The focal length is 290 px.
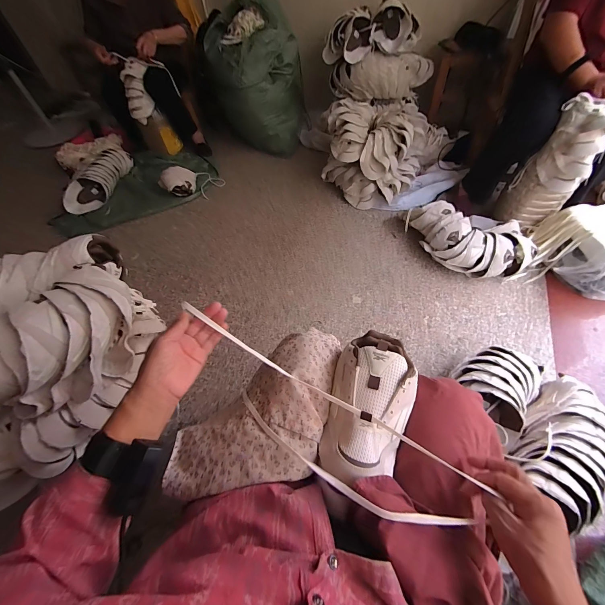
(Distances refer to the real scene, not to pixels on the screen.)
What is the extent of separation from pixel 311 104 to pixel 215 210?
1497 millimetres

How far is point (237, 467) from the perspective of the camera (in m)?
0.387

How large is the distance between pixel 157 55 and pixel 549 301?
2.002 meters

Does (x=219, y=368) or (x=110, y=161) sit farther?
(x=110, y=161)

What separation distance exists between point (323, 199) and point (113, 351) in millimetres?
1128

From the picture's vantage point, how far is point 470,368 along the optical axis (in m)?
0.761

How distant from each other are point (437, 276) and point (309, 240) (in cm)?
53.6

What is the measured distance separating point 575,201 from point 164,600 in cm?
150.7

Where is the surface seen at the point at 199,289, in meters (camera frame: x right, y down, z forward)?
(-0.404, -0.053, 1.123)

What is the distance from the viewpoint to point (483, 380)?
0.709m

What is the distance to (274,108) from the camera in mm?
1522

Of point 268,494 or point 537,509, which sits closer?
point 537,509

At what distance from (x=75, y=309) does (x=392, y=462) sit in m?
0.584

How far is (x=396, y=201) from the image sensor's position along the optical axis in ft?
4.354

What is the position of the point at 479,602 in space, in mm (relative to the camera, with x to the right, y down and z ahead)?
(184, 312, 298)

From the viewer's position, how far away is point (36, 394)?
0.499m

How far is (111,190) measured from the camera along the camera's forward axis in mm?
1442

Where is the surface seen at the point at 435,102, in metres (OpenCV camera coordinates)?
(0.709, -1.062, 1.527)

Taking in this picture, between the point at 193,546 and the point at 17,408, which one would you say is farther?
the point at 17,408

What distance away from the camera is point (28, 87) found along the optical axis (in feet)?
5.405

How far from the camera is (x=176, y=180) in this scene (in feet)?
4.561

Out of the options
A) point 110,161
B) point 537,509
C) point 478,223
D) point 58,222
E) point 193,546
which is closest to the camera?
point 537,509

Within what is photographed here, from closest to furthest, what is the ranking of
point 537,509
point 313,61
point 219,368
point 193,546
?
point 537,509, point 193,546, point 219,368, point 313,61
